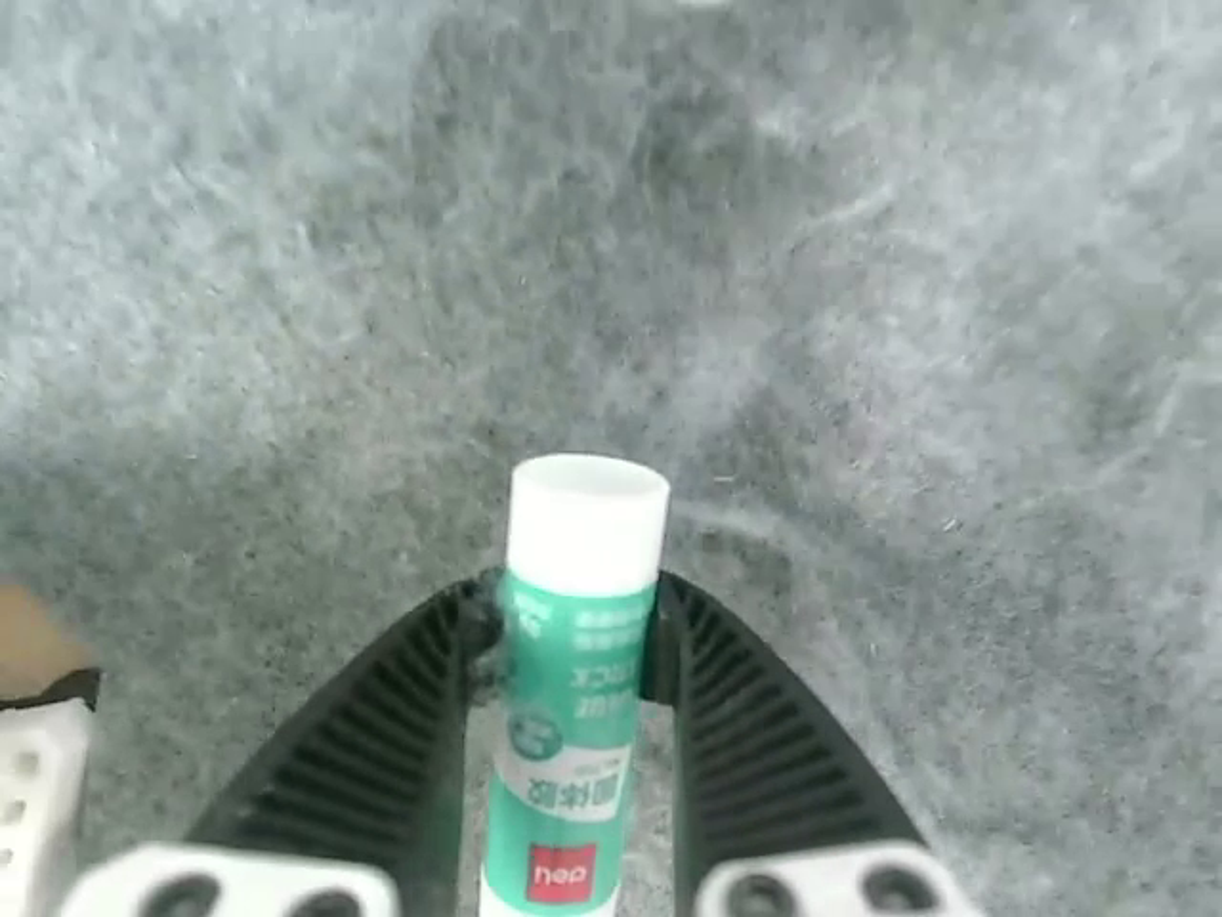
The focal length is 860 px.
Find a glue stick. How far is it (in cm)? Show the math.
Position in the image: (579, 648)
Edge pixels: (502, 681), (640, 698)
Apparent size = √((640 - 502)² + (698 - 681)²) = 139 px
Actual size ≈ 2.0 cm
Depth = focal length × actual size / apparent size = 860 × 2.0 / 139 = 12.4 cm
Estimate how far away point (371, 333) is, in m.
0.175
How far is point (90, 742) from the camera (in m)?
0.181
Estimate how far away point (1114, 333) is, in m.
0.175
